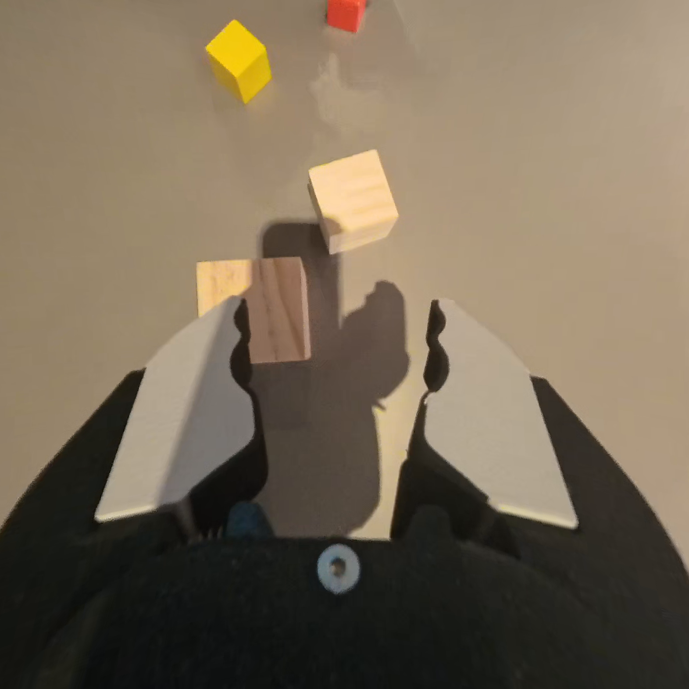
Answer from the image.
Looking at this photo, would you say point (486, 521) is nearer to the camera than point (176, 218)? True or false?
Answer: true
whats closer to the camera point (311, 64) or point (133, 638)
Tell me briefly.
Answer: Should be point (133, 638).
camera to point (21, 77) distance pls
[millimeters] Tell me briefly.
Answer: I'd estimate 211 millimetres.
